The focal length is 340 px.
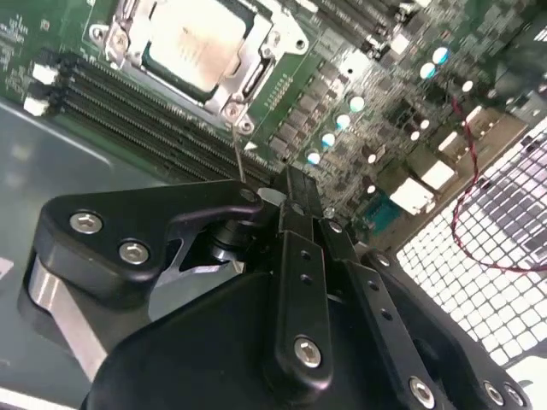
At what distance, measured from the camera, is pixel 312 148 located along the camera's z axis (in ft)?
0.719

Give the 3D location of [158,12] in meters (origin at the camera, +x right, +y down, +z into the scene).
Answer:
(-0.059, -0.099, 0.173)

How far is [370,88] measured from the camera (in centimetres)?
20.0

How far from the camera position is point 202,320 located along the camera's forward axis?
2.64 inches

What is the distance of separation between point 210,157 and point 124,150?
2.22 inches

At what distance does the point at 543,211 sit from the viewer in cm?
14.7

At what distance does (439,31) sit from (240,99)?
4.59 inches

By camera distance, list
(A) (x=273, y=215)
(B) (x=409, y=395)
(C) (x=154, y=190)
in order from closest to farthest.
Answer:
1. (B) (x=409, y=395)
2. (C) (x=154, y=190)
3. (A) (x=273, y=215)

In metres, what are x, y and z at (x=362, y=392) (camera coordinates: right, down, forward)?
(0.018, 0.038, 0.067)

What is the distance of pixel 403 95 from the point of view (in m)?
0.202

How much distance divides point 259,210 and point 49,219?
60 mm

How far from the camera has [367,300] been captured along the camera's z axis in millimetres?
84

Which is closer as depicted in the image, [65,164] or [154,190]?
[154,190]

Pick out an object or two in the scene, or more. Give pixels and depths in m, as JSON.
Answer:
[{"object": "cpu", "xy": [190, 38], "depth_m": 0.179}]

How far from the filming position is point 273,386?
2.36 inches

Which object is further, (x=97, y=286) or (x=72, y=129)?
(x=72, y=129)

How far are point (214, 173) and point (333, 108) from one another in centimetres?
8.8

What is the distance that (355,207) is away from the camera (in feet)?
0.798
